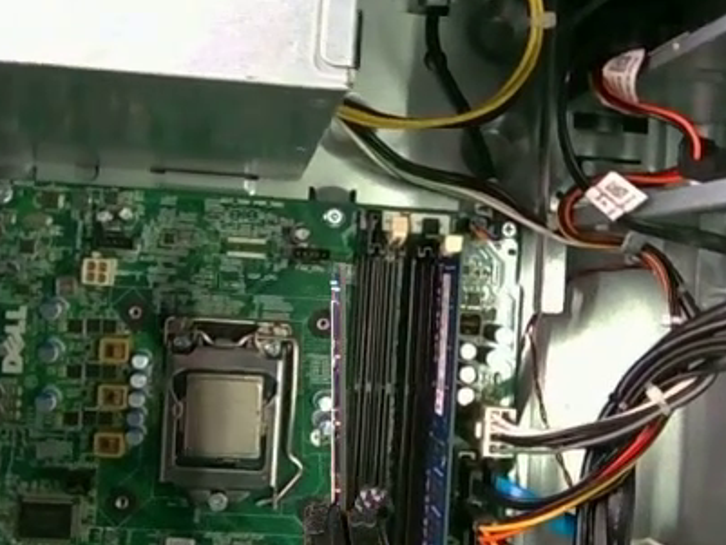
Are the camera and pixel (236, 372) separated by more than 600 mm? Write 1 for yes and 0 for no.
0

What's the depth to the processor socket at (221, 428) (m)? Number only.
0.278

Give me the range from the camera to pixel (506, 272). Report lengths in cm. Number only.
30.3

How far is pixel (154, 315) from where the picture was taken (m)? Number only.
0.280

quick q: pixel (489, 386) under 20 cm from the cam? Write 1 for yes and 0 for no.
0

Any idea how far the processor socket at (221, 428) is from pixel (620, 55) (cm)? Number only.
19.9

